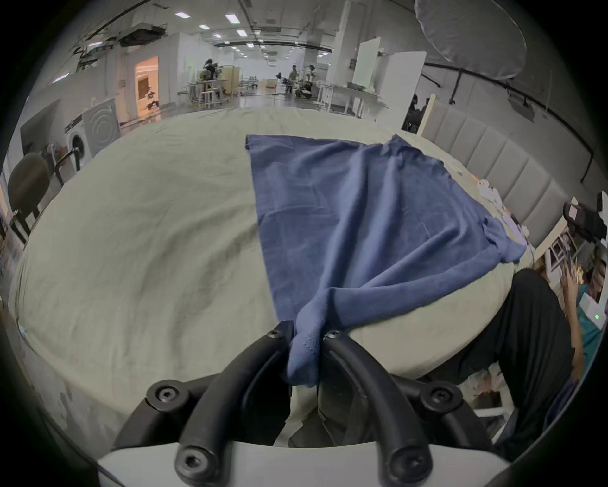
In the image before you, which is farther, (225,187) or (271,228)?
(225,187)

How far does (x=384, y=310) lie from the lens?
132 mm

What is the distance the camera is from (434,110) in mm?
814

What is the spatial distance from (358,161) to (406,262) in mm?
231

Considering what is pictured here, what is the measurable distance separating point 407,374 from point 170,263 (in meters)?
0.23

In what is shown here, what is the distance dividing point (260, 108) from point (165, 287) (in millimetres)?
940

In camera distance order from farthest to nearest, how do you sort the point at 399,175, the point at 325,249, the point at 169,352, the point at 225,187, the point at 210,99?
the point at 210,99 > the point at 399,175 > the point at 225,187 > the point at 325,249 > the point at 169,352

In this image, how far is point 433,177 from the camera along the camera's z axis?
1.346ft

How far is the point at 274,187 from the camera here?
0.23m

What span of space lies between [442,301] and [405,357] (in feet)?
0.27

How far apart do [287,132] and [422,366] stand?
0.56 meters

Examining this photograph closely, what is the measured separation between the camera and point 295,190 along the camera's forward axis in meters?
0.23

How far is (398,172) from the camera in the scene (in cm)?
35.3

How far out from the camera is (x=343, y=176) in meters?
0.28

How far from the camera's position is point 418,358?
115mm

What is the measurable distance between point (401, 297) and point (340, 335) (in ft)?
0.29

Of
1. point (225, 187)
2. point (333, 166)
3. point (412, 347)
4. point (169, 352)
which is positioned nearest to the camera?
point (169, 352)

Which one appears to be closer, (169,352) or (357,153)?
(169,352)

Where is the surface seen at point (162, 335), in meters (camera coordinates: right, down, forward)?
(-0.111, 0.071, 0.101)

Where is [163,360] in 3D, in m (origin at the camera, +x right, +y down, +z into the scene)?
(-0.106, 0.087, 0.089)

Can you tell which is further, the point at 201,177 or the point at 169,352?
the point at 201,177

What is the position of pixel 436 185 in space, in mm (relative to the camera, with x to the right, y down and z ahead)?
(346, -154, 374)

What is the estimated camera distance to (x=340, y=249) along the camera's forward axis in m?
0.17
